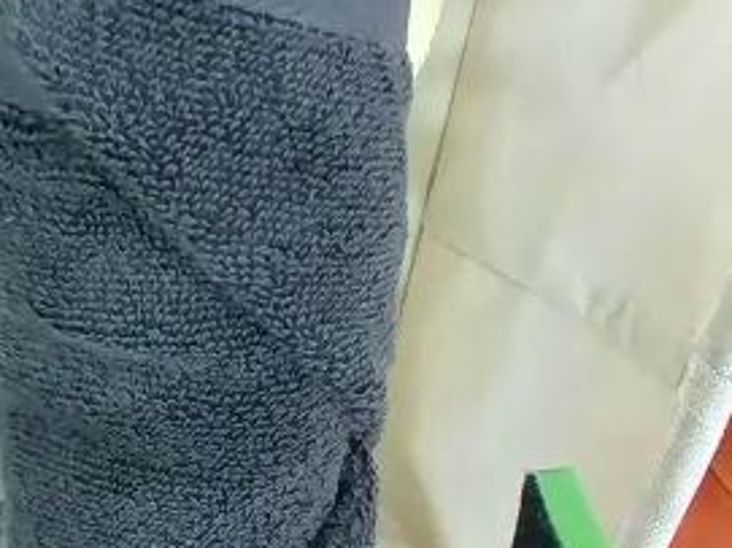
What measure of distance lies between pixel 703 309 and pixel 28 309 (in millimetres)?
168

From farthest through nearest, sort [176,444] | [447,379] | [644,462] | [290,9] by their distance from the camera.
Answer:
[447,379] > [644,462] > [176,444] > [290,9]

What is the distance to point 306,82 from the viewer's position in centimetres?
14.2

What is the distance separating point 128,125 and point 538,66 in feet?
0.586

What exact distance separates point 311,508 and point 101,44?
90 millimetres

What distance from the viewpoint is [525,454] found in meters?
0.294

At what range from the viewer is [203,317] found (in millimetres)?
151

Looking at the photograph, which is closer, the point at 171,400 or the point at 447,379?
the point at 171,400

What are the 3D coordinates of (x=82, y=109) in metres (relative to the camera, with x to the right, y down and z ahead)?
(-0.041, -0.024, 0.135)

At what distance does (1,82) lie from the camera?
140mm

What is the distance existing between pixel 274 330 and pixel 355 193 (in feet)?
0.083

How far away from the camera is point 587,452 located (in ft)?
0.904

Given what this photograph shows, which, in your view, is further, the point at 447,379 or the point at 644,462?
the point at 447,379

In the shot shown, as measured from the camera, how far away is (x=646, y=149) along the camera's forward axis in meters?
0.259

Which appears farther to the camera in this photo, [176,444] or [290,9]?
[176,444]

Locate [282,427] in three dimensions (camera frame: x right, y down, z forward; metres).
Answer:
(-0.014, 0.026, 0.163)

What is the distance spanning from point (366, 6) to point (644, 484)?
0.164 meters

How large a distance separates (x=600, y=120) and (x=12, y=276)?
0.177 meters

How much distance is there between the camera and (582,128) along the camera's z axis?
0.277 meters

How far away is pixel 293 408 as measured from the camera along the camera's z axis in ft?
0.533

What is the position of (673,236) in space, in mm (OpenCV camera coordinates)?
(82, -10, 253)

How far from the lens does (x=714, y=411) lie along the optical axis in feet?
0.785

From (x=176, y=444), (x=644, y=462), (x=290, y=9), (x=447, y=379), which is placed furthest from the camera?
(x=447, y=379)
